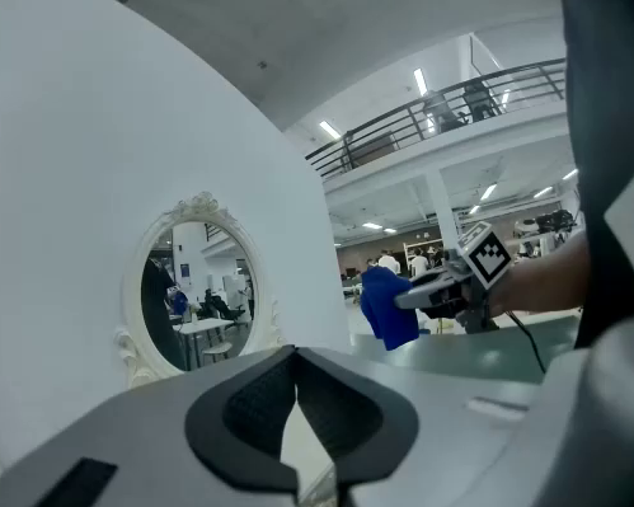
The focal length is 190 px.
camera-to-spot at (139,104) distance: 43.7 centimeters
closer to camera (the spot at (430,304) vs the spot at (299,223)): the spot at (430,304)
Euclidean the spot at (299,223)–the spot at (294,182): 28.5 centimeters
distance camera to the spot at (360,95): 346.9 centimeters
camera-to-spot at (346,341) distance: 137.3 centimeters
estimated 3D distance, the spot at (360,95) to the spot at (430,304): 477.0 centimeters
